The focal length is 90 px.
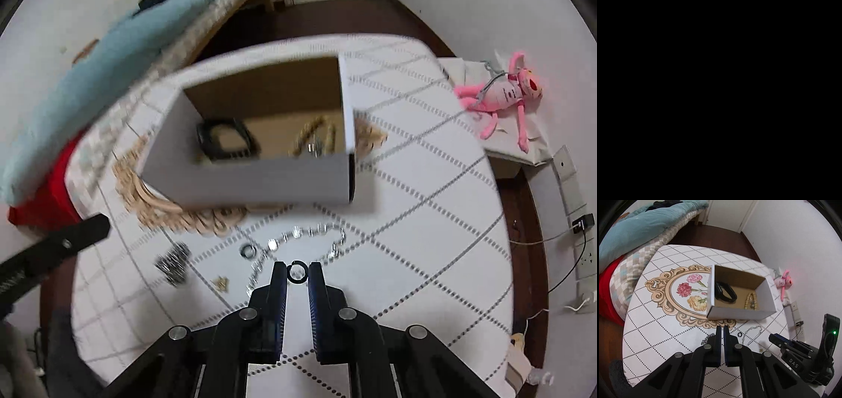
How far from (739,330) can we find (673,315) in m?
0.171

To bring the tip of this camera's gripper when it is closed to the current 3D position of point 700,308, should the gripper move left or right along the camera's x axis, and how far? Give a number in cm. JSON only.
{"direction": "left", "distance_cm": 5.2}

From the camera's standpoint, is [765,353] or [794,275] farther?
[794,275]

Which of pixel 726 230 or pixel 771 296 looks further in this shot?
pixel 726 230

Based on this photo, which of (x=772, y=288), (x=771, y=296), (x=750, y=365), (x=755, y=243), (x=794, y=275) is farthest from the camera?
(x=755, y=243)

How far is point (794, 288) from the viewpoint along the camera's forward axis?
0.662 m

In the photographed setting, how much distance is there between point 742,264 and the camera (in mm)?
375

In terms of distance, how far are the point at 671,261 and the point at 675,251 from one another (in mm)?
62

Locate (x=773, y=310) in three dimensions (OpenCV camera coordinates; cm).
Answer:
(14.1, 2.0, 22.3)

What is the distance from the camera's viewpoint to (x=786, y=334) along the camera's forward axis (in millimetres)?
280

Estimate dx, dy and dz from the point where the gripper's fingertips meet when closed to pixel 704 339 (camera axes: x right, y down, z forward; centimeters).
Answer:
(-3.9, 4.7, 7.1)

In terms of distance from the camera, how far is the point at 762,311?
0.206m

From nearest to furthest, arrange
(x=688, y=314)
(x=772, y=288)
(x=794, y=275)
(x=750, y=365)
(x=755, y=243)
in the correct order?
(x=750, y=365), (x=688, y=314), (x=772, y=288), (x=794, y=275), (x=755, y=243)

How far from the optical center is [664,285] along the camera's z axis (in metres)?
0.226

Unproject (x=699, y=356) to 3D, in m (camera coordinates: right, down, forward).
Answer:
(-0.018, 0.041, 0.063)

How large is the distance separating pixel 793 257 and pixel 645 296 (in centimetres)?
110.7

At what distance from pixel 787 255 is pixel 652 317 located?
114.4cm

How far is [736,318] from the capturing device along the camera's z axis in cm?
23.6

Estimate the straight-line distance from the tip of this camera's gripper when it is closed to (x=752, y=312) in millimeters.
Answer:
101

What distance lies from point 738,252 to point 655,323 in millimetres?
1373

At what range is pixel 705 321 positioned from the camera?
221 millimetres

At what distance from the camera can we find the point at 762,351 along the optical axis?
227 mm

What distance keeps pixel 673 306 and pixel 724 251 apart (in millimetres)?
1181

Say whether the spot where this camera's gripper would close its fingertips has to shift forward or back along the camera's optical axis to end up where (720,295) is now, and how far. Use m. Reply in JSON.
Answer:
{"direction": "forward", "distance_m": 0.105}

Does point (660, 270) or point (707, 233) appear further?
point (707, 233)

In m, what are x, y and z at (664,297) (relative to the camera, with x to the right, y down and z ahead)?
(-0.150, -0.015, 0.212)

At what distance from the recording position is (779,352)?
24.2 centimetres
